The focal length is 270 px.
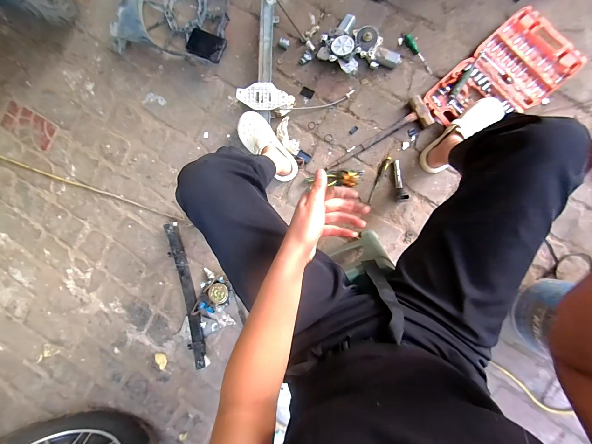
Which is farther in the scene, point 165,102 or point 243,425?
point 165,102

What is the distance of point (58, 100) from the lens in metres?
0.984

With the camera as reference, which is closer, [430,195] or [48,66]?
[430,195]

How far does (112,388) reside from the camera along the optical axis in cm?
104.7

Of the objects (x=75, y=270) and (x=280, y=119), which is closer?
(x=280, y=119)

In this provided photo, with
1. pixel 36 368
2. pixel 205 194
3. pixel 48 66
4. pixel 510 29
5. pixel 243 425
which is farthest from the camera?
pixel 36 368

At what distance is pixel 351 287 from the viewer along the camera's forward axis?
1.691 feet

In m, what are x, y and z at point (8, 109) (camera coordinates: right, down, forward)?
(-1.083, -0.424, 0.999)

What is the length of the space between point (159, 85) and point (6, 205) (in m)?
0.777

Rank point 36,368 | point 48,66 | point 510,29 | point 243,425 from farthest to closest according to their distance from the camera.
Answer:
point 36,368, point 48,66, point 510,29, point 243,425

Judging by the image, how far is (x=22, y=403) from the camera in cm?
113.4

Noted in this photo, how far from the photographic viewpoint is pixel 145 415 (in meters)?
1.042

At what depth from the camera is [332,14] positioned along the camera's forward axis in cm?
88.0

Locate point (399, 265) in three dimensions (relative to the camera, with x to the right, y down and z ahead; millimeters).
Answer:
(201, 84, 513)

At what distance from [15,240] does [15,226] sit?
0.058 metres

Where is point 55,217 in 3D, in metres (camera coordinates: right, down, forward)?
(-0.936, -0.017, 1.031)

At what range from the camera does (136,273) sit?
1.007 m

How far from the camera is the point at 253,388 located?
12.88 inches

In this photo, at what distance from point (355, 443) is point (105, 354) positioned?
120.0 centimetres

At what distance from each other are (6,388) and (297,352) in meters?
1.473

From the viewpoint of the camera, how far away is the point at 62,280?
1050mm

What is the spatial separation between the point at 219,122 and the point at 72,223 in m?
0.698

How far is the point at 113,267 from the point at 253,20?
104.7cm
